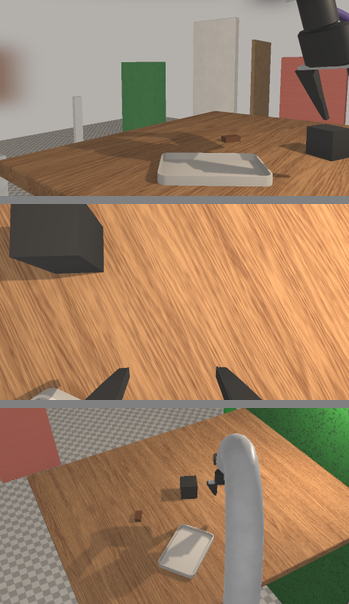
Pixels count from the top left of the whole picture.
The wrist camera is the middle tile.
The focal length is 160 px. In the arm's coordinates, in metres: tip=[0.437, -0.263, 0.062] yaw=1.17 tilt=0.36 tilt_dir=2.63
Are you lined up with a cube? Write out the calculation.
Cube: pixel (56, 237)
Going straight down, the gripper lands at: (169, 342)
Offset right in the picture ≈ -0.098 m
Offset up in the picture ≈ 0.100 m
Picture right, in the arm's axes = (cos(yaw), sin(yaw)) = (cos(1.17), sin(1.17)) = (0.390, 0.921)
Picture up, in the arm's axes = (-sin(yaw), cos(yaw)) = (-0.921, 0.390)
Move = offset right × picture right + offset up × picture up = -0.098 × (0.390, 0.921) + 0.100 × (-0.921, 0.390) = (-0.130, -0.051) m
Target = tip + move = (0.437, -0.263) + (-0.130, -0.051) = (0.307, -0.314) m
Distance to move = √((-0.130)² + (-0.051)²) = 0.140 m
Lined up (within 0.02 m)? 0.140 ≥ 0.02, so no
